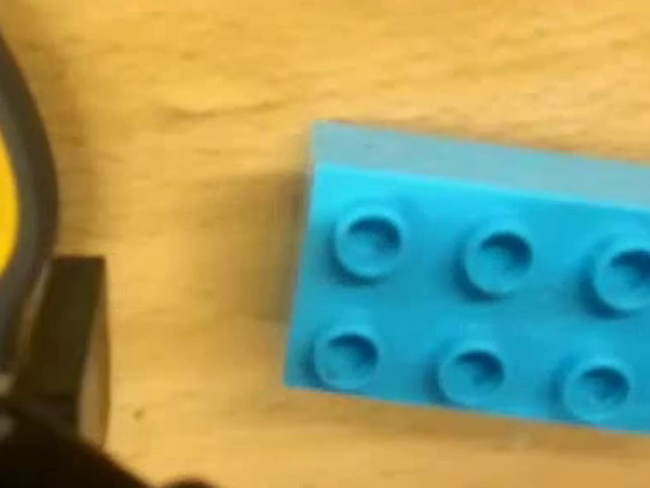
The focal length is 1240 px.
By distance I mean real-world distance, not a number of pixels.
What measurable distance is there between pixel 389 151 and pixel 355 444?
0.059 meters

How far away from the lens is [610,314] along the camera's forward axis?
0.166 metres

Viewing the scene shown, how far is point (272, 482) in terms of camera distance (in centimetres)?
20.9

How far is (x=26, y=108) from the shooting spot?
16.9 centimetres

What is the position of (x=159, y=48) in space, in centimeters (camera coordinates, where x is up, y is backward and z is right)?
(2.8, -17.5, -2.4)

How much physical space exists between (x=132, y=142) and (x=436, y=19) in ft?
0.155

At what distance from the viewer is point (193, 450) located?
0.673ft

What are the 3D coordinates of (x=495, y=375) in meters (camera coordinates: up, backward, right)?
(-0.018, -0.168, 0.022)

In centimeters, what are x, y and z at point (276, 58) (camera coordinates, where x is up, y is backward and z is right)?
(2.7, -17.7, -0.7)

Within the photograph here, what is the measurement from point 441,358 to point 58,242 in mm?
62

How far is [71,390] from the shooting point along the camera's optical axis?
4.81 inches

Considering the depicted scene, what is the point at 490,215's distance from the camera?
16.1 cm

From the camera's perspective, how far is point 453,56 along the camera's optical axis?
0.179 meters

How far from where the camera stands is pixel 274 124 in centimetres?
18.2

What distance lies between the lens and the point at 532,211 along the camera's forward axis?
161mm

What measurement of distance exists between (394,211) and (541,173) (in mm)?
24
